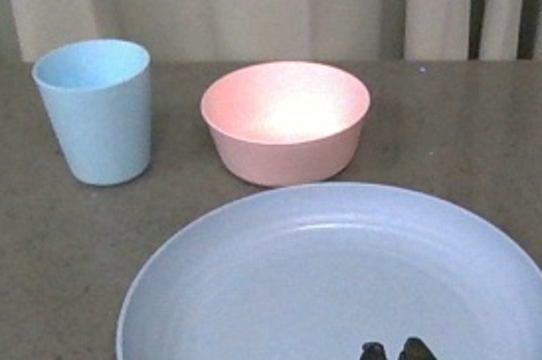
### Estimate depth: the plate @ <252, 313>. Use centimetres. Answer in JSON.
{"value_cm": 42.5}

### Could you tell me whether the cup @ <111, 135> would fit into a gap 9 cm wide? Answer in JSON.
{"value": true}

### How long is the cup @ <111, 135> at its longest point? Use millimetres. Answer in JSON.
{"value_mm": 101}

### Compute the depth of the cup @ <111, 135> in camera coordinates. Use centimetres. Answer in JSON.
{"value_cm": 52.0}

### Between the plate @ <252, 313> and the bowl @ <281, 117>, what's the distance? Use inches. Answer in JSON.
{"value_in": 8.5}

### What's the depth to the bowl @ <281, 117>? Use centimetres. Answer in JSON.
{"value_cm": 60.6}

